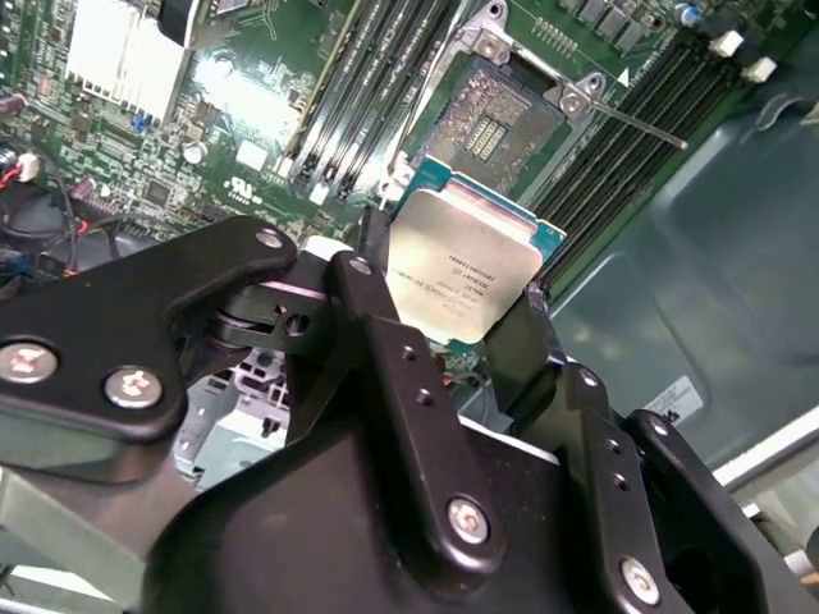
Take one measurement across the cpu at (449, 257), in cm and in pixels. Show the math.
Physical size ~ 4.3 cm
Opposite edges: (390, 223), (518, 296)
Size in pixels = sqrt((518 - 390)**2 + (296 - 223)**2) = 147 px
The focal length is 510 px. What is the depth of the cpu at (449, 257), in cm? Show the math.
Distance from the camera = focal length * physical size / size in pixels = 510 * 4.3 / 147 = 14.9 cm
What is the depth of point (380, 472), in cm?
7.0
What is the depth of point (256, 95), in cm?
23.7
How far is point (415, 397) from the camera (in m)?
0.076
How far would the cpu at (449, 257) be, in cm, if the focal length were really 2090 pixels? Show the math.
Distance from the camera = focal length * physical size / size in pixels = 2090 * 4.3 / 147 = 61.1 cm
